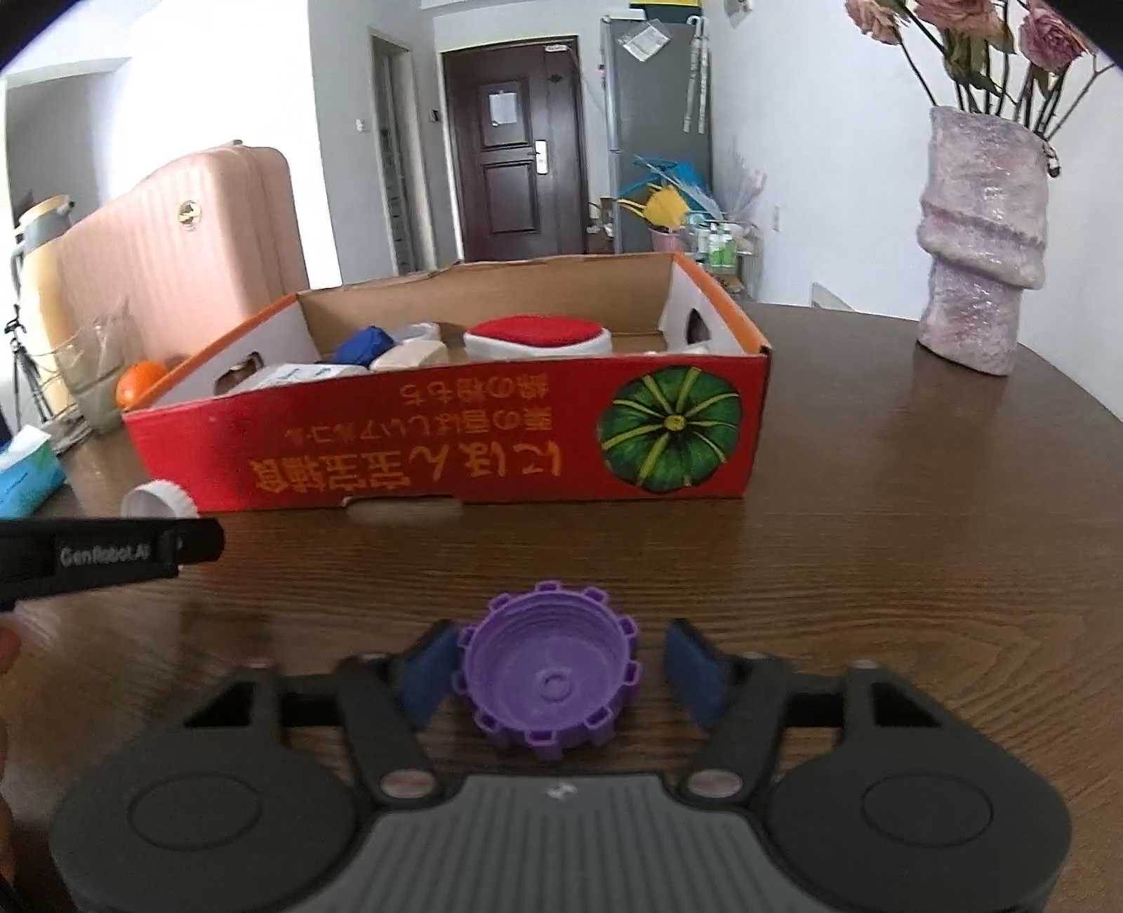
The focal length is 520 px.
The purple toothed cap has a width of 46mm.
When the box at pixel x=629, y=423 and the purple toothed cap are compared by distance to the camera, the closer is the purple toothed cap.
